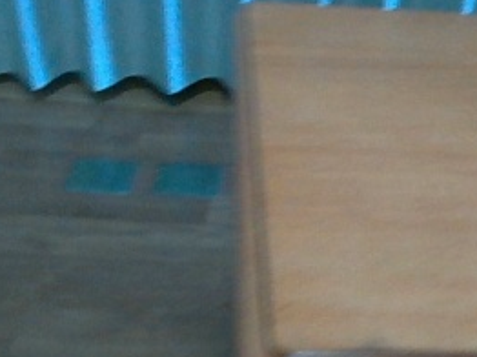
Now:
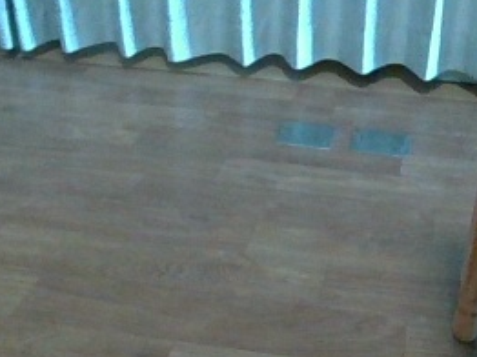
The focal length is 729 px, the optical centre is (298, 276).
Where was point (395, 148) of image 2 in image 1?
[204, 186]
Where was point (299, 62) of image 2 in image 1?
[98, 83]
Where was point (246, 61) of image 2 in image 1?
[37, 83]
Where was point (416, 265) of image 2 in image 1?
[211, 348]
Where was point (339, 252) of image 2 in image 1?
[123, 339]
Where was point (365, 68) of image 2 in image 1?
[172, 87]
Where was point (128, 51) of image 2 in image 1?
out of view
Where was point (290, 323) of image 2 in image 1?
out of view
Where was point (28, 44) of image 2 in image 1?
out of view
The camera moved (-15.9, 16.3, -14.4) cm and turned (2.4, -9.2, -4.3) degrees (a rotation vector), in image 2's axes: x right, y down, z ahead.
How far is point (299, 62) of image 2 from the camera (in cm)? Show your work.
In image 1: (98, 83)
Lens distortion: small
With the camera's turn undone = (98, 83) rotated by (-2.4, 9.2, 4.3) degrees = (234, 111)
Parallax in x = 234 - 299 = -65 px
Pixels from centre = 234 - 298 = -64 px
Depth = (focal length * move right - pixels from centre * move ahead) / parallax = (729 * (-15.9) - (-64) * (-14.4)) / (-65) = (-11591.1 - 921.6) / (-65) = -12512.7 / (-65) = 192.5 cm
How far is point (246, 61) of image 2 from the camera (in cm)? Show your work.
In image 1: (37, 83)
Lens distortion: small
With the camera's turn undone = (37, 83) rotated by (-2.4, 9.2, 4.3) degrees = (178, 109)
Parallax in x = 178 - 246 = -68 px
Pixels from centre = 178 - 298 = -120 px
Depth = (focal length * move right - pixels from centre * move ahead) / parallax = (729 * (-15.9) - (-120) * (-14.4)) / (-68) = (-11591.1 - 1728) / (-68) = -13319.1 / (-68) = 195.9 cm
